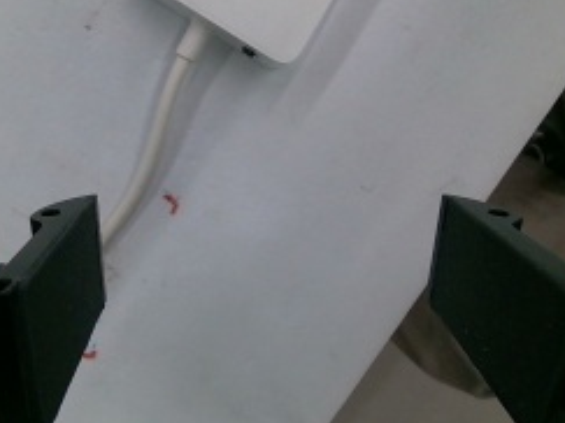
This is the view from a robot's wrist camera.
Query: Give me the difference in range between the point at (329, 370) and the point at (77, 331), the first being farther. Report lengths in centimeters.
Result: 20.2 centimeters.
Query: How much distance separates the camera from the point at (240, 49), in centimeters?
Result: 23.4 centimeters.
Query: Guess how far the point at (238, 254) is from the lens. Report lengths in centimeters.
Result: 26.7 centimeters.
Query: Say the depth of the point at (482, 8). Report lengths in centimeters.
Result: 26.1 centimeters.
